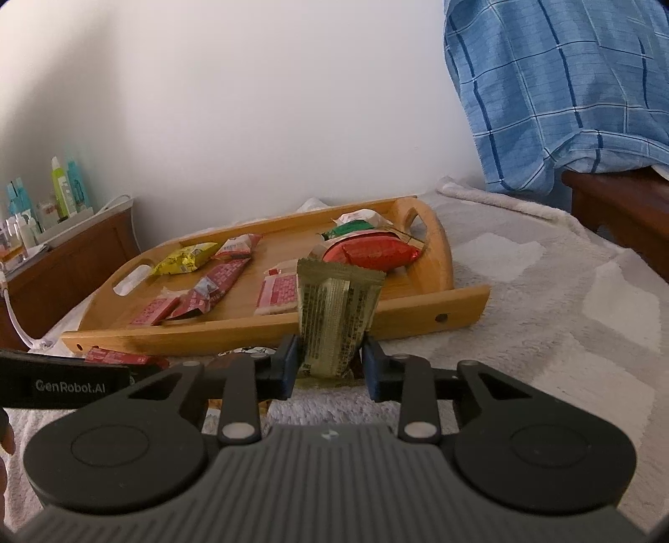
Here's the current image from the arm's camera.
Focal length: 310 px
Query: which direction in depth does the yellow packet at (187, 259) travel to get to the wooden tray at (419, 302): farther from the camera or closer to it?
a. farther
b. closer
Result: b.
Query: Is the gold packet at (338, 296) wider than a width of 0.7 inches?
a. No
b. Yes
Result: b.
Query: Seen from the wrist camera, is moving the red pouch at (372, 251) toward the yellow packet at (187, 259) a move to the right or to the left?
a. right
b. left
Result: b.
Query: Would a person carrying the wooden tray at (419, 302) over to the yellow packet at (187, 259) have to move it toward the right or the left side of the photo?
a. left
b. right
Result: a.
